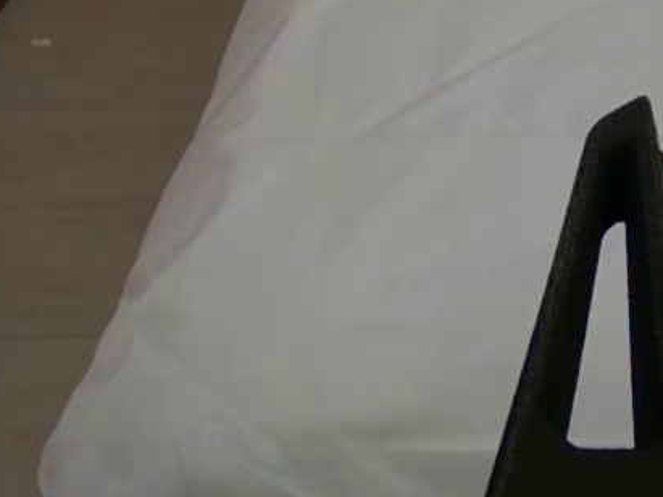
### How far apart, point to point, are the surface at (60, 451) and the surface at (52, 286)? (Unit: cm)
80.4

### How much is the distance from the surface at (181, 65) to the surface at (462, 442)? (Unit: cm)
116.4

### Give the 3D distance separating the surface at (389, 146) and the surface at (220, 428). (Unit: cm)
14.6

